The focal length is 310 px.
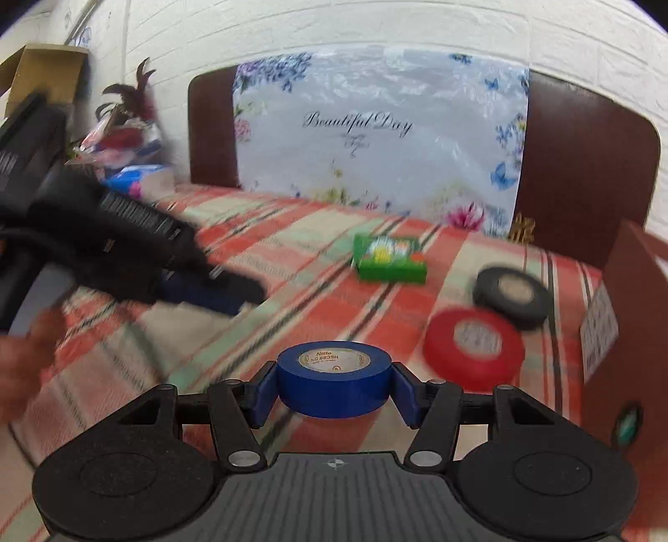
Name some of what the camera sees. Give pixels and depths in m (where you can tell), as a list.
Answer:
- small blue-and-white box (137, 177): 0.428 m
- red tape roll (474, 348): 0.181 m
- green box (388, 259): 0.260 m
- black tape roll (511, 294): 0.230 m
- blue tape roll (334, 382): 0.106 m
- brown cardboard box (626, 313)

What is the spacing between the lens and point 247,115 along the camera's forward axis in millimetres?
448

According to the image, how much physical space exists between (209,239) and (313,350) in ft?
0.81

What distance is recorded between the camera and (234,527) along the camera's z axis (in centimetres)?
3.7

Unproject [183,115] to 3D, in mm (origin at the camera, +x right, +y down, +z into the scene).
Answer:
(-336, -385, 525)

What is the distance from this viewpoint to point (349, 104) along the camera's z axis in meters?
0.37

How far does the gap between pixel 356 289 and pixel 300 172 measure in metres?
0.29

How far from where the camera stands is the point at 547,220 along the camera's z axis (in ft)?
1.07

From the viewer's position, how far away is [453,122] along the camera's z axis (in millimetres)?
327

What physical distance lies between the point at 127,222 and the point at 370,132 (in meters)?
0.37

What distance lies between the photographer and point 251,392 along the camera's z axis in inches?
3.76

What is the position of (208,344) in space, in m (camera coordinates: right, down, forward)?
(-0.089, 0.034, 0.195)

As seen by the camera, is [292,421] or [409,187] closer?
[292,421]

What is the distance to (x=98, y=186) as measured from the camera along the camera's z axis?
84 mm

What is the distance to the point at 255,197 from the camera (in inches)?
18.04

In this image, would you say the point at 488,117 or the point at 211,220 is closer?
the point at 488,117

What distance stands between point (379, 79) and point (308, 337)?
1.147ft
